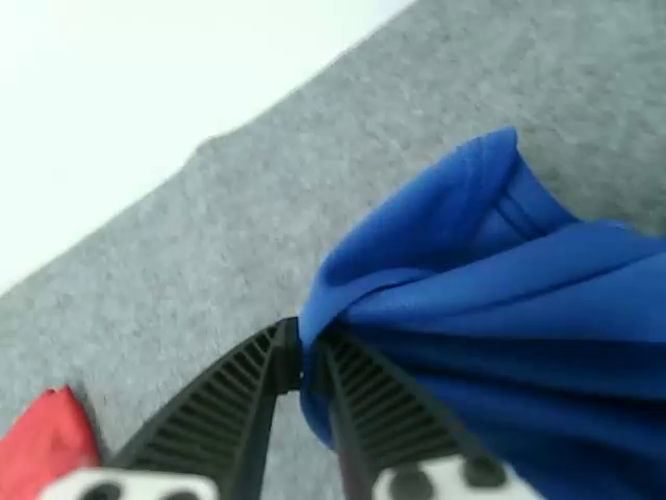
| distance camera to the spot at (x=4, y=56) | 29 cm. |
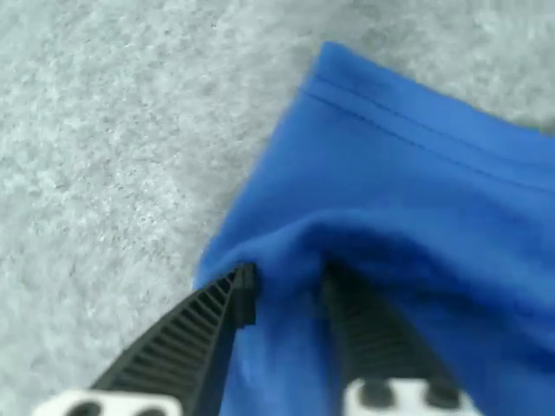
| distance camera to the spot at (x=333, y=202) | 12 cm. |
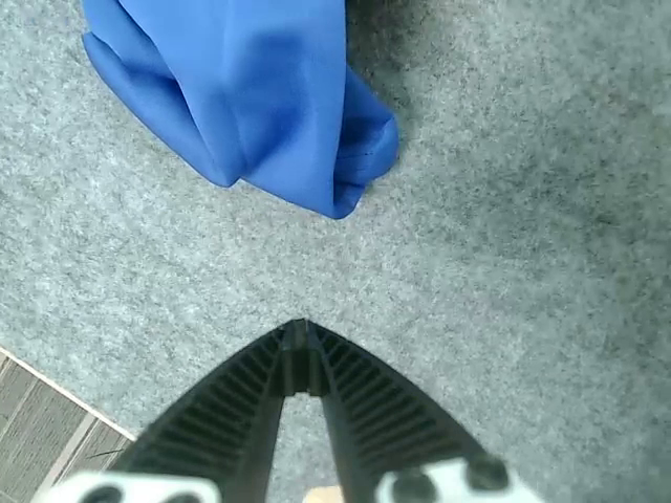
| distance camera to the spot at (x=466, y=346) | 24 cm. |
